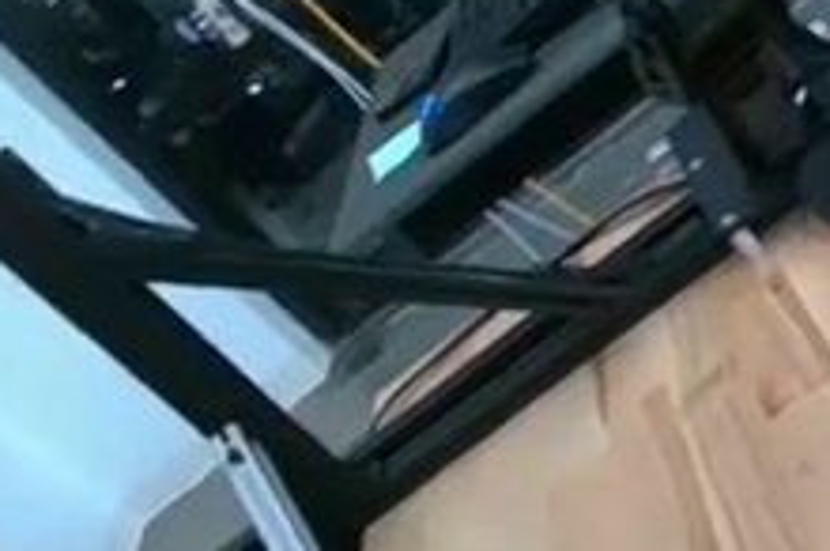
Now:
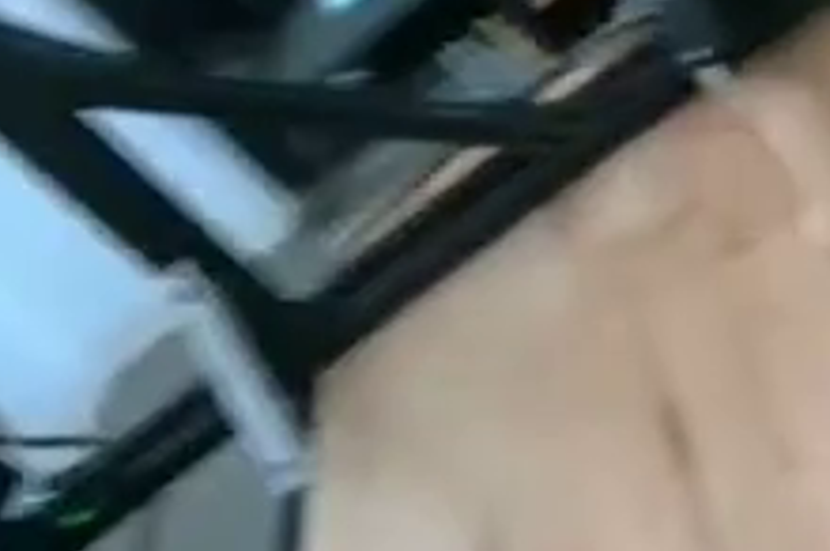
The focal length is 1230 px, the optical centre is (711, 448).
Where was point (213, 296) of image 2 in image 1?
[257, 457]
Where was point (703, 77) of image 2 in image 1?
[735, 241]
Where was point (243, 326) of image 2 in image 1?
[287, 486]
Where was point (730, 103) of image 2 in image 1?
[761, 266]
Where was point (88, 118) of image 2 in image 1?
[145, 290]
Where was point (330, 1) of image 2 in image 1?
[374, 168]
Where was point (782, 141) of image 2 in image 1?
[814, 303]
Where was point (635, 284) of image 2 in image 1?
[674, 444]
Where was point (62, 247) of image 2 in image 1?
[105, 397]
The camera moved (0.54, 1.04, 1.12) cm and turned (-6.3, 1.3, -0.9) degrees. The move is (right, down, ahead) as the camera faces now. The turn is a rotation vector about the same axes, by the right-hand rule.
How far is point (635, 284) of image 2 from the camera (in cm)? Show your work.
Match in image 1: (674, 444)
Lens distortion: small
With the camera's turn undone = (674, 444) rotated by (6.3, -1.3, 0.9) degrees = (647, 307)
Shift in y = 307 - 284 = 23 px
Pixels from centre = 307 - 448 = -141 px
Depth = (focal length * move down - pixels from centre * move ahead) / shift = (1230 * 1.04 - (-141) * 1.12) / 23 = (1279.2 - (-157.92)) / 23 = 1437.12 / 23 = 62.5 cm
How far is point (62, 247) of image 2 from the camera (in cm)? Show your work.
Match in image 1: (105, 397)
Lens distortion: small
With the camera's turn undone = (105, 397) rotated by (6.3, -1.3, 0.9) degrees = (65, 249)
Shift in x = 65 - 62 = 3 px, too small to triangulate
Depth by eye: about 328.4 cm
